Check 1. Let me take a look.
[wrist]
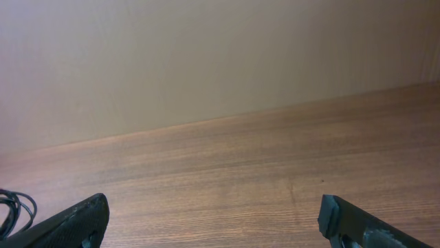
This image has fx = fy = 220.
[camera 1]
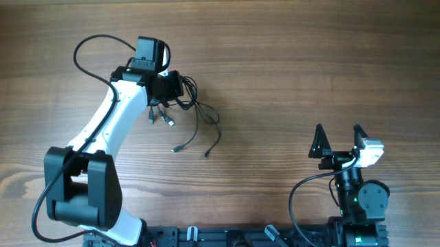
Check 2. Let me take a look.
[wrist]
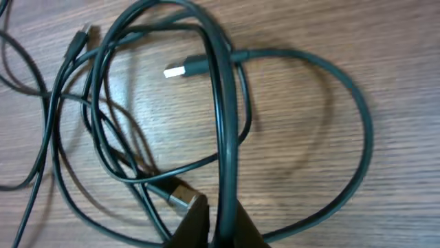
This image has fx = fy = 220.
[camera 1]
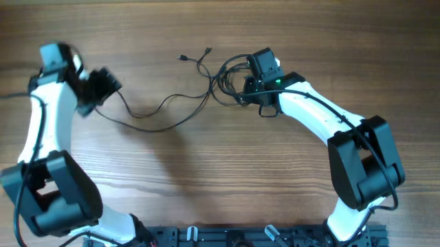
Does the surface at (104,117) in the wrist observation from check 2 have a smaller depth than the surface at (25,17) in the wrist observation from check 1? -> Yes.
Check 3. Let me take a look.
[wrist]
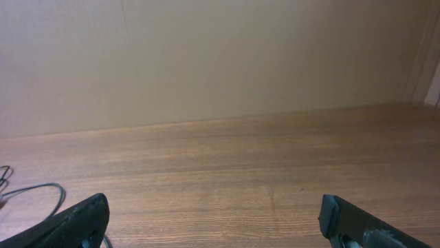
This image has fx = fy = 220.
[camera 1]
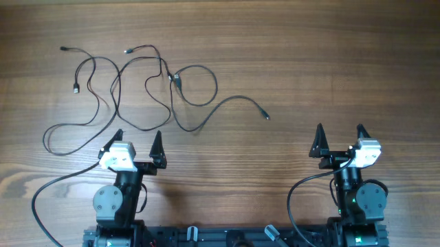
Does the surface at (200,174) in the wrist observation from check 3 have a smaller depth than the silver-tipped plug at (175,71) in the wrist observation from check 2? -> No.
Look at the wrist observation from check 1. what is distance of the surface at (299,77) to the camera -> ~0.577 m.
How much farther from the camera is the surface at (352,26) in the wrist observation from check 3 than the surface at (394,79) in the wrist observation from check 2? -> 0.413 m.
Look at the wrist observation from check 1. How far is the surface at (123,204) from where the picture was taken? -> ~0.387 m.
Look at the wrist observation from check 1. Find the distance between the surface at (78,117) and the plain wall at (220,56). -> ~0.457 m.
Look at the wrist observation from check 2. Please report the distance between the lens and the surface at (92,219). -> ~0.161 m.
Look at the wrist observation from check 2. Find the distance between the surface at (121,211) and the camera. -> ~0.156 m.
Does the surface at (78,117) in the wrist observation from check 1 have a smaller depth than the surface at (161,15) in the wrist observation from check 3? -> No.
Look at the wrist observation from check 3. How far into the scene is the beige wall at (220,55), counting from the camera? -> ~0.563 m.
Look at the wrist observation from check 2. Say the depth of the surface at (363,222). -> ~0.123 m.
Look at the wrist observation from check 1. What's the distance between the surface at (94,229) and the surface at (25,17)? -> ~0.693 m.
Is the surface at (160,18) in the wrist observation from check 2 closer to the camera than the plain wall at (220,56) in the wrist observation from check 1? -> Yes.
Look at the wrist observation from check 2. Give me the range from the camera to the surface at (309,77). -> ~0.125 m.
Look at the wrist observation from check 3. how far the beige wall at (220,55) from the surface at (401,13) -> ~0.433 m.
